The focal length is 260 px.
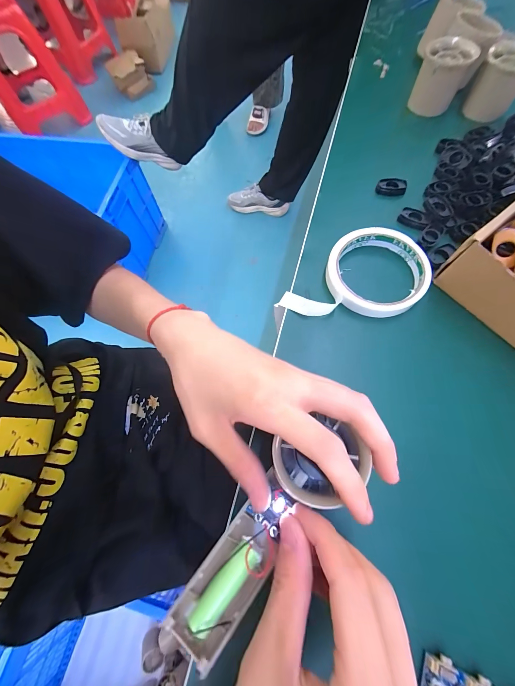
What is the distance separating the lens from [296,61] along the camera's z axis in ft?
2.334

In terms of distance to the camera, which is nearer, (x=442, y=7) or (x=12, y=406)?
(x=12, y=406)

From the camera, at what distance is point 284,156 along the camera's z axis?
972 millimetres

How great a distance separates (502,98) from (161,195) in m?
1.269

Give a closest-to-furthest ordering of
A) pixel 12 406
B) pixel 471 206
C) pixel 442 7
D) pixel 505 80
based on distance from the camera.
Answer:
1. pixel 12 406
2. pixel 471 206
3. pixel 505 80
4. pixel 442 7

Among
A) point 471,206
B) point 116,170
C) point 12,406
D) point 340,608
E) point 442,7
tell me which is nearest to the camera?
point 340,608

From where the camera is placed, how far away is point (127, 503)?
0.951ft

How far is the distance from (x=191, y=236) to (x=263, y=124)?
683 mm

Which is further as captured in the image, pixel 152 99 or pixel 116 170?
pixel 152 99

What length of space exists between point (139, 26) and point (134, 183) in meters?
1.130

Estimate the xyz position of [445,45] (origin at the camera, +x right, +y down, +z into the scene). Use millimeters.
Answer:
(221, -351, 302)

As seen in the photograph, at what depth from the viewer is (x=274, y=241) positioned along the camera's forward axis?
121.7 cm

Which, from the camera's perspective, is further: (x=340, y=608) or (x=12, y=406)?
(x=12, y=406)

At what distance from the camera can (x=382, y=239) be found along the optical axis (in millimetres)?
260

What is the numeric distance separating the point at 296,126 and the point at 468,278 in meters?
0.947

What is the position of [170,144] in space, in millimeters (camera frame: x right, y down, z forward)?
(-297, -675, 873)

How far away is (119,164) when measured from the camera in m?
0.864

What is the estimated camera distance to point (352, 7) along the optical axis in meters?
0.580

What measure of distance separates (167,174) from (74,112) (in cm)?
62.9

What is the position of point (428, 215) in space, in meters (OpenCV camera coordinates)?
(0.179, -0.134, 0.269)

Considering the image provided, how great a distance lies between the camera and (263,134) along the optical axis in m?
1.393

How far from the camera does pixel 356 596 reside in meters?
0.107

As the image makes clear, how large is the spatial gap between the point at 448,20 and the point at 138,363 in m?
0.608
